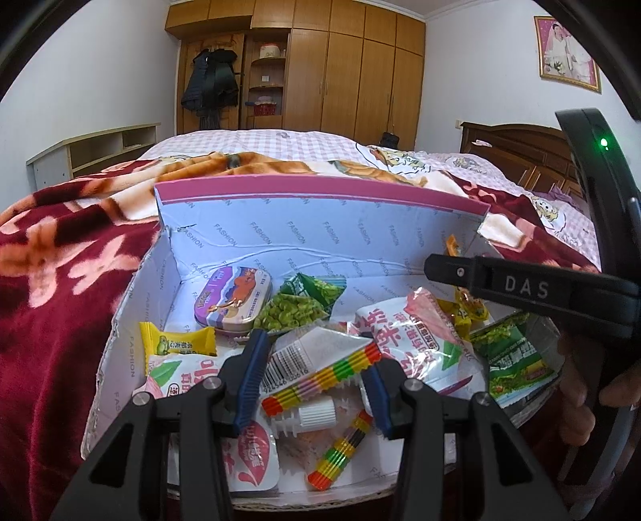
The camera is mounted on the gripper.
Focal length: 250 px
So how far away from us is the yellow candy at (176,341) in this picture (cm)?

11.9 centimeters.

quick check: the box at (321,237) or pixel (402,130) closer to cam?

The box at (321,237) is closer.

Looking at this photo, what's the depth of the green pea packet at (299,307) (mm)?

Around 138 millimeters.

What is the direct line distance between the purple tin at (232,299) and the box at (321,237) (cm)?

Around 8.0 centimeters, point to point.

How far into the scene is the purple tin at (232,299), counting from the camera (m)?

0.159 meters or so.

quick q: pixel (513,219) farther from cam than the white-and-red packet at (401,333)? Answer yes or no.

Yes.

